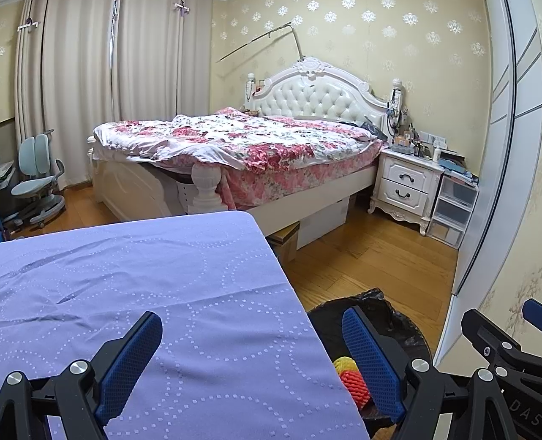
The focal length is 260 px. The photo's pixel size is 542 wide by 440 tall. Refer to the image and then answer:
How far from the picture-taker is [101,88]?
209.7 cm

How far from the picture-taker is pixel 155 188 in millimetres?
1017

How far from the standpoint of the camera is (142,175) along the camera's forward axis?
1.092 metres

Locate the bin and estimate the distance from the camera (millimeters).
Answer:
(396,319), 453 millimeters

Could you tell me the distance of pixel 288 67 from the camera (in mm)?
2613

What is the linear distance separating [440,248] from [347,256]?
858 millimetres

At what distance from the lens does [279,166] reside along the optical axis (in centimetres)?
99.6

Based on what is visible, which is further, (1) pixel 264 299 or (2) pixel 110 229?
(2) pixel 110 229

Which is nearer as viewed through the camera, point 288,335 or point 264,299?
point 288,335

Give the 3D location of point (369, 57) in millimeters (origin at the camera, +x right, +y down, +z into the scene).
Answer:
(969, -1572, 2001)

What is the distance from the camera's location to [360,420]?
16.7 cm

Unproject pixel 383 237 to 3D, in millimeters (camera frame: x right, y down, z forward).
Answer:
(805, 113, 1724)

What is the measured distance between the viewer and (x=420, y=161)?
1684mm

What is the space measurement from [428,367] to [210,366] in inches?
8.21

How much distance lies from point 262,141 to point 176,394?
3.337 ft

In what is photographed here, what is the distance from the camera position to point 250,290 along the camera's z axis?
1.048ft

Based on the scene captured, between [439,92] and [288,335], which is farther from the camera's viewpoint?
[439,92]

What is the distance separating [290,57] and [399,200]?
1.974m
